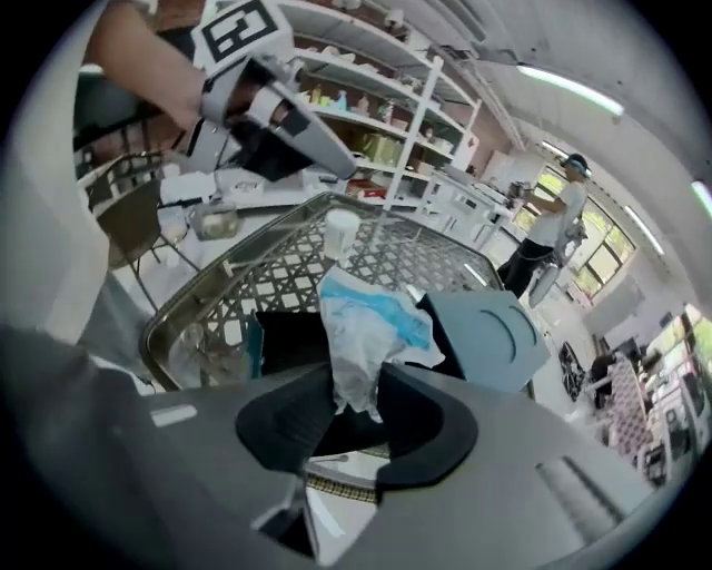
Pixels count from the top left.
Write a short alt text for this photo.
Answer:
Fisheye view of a gripper working in a cluttered room
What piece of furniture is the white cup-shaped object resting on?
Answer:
The table with the lattice-patterned top
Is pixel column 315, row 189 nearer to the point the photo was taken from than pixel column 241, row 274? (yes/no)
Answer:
No.
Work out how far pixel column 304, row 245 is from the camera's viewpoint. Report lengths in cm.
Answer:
Approximately 33.3 cm.
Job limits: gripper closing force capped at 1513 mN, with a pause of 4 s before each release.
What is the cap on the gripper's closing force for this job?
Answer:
The closing force is capped at 1513 mN.
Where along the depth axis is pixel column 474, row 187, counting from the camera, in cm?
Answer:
Approximately 122.3 cm.
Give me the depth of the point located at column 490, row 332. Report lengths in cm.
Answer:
Approximately 18.6 cm.
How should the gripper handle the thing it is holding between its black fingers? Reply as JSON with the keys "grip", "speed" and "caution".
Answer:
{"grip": "light but steady", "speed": "slow", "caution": "it looks soft and crumpled, so avoid tearing it or letting it slip"}
